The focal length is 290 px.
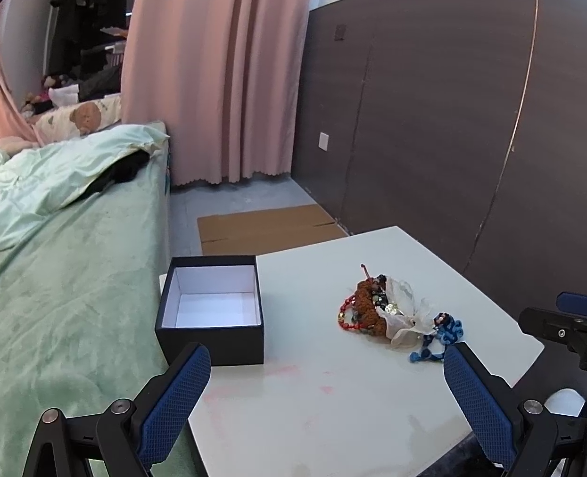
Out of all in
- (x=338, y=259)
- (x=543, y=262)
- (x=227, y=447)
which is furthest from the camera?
(x=543, y=262)

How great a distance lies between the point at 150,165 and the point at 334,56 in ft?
3.462

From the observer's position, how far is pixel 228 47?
131.9cm

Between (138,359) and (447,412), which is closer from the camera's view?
(447,412)

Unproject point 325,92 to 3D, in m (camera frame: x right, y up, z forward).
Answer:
(0.152, 0.781, 1.404)

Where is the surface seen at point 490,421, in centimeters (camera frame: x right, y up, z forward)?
(5.5, -5.2, 5.6)

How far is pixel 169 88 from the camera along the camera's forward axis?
1349 mm

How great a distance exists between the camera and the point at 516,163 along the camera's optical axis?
1.842 feet

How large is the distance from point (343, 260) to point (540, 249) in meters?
0.529

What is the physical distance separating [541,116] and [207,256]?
2.523ft

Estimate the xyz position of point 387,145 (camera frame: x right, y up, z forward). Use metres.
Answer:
(0.351, 0.360, 1.030)

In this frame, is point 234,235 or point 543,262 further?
point 234,235

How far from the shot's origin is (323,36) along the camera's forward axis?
132.8 centimetres

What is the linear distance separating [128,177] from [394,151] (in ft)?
2.929

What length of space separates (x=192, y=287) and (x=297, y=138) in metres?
1.613

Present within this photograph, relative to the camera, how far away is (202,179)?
5.810ft

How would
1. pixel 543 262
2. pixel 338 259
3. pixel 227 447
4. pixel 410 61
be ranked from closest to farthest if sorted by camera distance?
pixel 227 447 → pixel 338 259 → pixel 543 262 → pixel 410 61

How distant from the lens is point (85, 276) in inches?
14.33

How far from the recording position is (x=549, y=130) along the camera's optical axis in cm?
44.9

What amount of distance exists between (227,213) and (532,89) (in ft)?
4.601

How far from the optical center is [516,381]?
0.786 feet

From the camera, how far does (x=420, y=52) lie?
77.9 centimetres

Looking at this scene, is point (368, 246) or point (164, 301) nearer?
point (164, 301)
